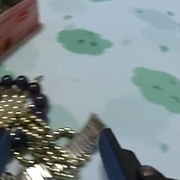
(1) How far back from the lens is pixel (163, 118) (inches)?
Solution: It's about 6.4in away.
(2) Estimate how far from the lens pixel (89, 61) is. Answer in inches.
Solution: Maybe 8.0in.
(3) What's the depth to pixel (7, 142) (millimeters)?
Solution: The depth is 104mm.
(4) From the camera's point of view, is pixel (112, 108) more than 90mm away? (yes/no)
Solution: Yes
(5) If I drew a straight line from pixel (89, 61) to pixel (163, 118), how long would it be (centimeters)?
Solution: They're about 9.3cm apart.
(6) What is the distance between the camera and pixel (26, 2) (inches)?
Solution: Pixel (26, 2) sits about 8.0in away.
